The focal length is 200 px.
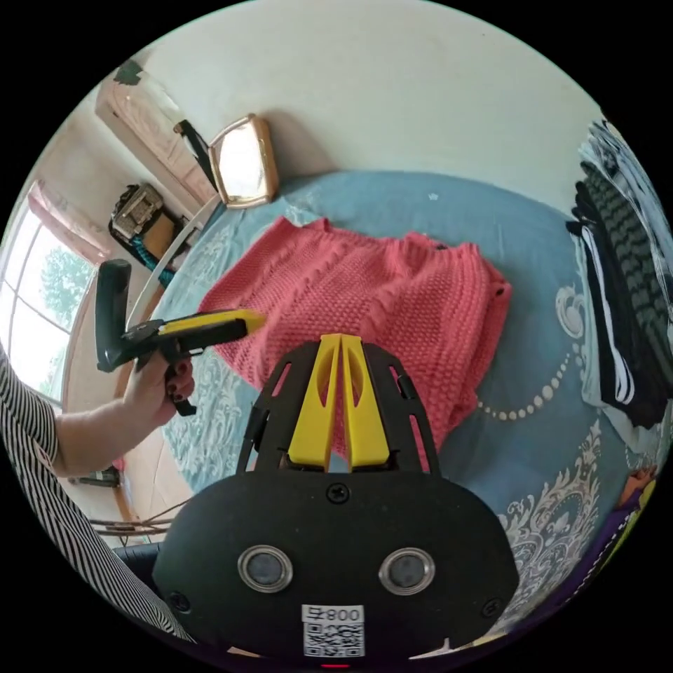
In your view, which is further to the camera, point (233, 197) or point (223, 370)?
point (233, 197)

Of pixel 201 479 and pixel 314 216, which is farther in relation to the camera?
pixel 314 216

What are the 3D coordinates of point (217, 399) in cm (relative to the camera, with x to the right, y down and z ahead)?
(-26.1, 12.0, 35.9)

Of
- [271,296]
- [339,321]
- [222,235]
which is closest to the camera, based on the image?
[339,321]

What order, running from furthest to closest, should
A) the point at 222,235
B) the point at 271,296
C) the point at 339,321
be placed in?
the point at 222,235 > the point at 271,296 > the point at 339,321

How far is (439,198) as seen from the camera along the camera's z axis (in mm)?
338

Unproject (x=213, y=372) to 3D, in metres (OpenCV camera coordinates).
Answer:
(-0.289, 0.067, 0.388)

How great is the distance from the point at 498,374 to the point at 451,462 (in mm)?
131

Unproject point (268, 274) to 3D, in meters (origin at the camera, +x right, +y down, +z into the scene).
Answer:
(-0.149, -0.140, 0.372)

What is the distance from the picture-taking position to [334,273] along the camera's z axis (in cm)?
29.5

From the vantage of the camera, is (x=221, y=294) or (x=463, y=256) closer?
(x=463, y=256)

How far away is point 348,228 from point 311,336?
29.1 centimetres

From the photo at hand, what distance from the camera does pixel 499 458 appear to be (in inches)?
6.87

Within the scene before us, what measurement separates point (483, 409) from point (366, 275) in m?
0.250

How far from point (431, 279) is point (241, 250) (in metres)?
0.559

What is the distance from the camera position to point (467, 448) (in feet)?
0.642

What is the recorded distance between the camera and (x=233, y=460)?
0.973ft

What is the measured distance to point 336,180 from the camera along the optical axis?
0.493 meters

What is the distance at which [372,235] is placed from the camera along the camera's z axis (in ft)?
1.183

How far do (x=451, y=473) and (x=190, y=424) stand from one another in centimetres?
52.8

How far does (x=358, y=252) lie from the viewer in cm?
31.6

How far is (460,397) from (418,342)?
0.079 m

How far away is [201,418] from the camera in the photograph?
0.357 metres
